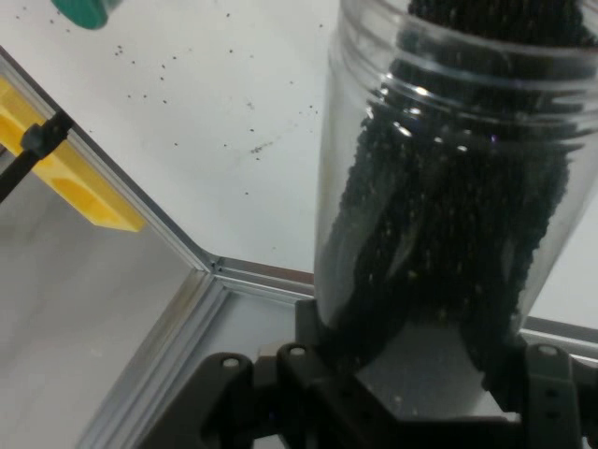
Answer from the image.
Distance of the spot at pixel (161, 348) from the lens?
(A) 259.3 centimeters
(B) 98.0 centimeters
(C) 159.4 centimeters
B
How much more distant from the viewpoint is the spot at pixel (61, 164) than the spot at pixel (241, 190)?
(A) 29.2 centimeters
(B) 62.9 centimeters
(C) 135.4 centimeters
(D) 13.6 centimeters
A
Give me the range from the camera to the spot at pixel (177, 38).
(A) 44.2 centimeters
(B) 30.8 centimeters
A
